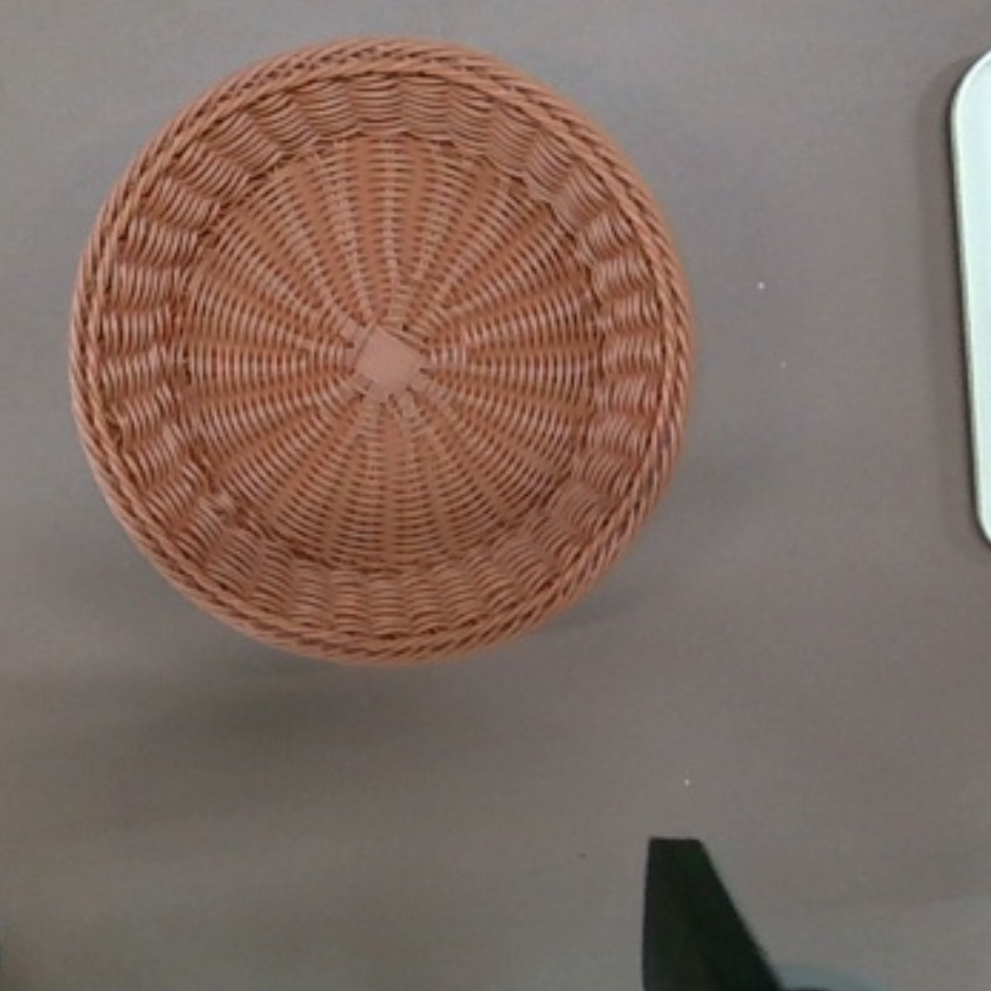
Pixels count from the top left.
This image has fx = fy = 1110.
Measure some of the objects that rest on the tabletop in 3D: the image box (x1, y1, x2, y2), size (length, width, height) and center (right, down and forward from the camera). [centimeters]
- round wicker basket: [71, 40, 691, 663], [28.2, 27.9, 5.7], [-5.5, -6.6, 54.3] cm

